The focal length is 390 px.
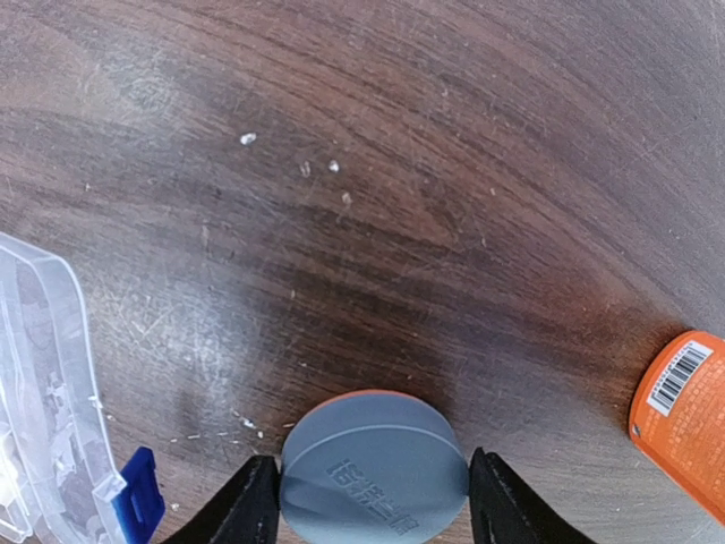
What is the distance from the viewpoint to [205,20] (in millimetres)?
76

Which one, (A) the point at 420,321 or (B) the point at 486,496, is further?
(A) the point at 420,321

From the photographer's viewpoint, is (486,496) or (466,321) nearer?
(486,496)

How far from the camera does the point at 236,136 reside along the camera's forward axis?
0.273 feet

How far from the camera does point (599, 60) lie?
88 mm

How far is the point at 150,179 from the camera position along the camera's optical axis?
0.271 ft

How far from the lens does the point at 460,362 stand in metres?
0.10

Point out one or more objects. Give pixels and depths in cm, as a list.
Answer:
- grey cap [374, 465]: 8.3 cm

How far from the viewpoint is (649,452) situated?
0.10 m

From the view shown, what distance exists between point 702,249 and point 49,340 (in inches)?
8.69

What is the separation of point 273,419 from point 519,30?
126mm

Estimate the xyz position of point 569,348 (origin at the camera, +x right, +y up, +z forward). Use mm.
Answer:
(61, -24, 105)

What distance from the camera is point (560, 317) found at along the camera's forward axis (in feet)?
0.33

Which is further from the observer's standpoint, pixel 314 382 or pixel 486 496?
pixel 314 382

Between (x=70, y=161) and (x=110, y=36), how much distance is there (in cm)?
3.5

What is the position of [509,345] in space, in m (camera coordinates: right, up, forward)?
(0.040, -0.021, 0.102)

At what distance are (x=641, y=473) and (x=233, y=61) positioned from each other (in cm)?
21.5

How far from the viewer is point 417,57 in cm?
8.4
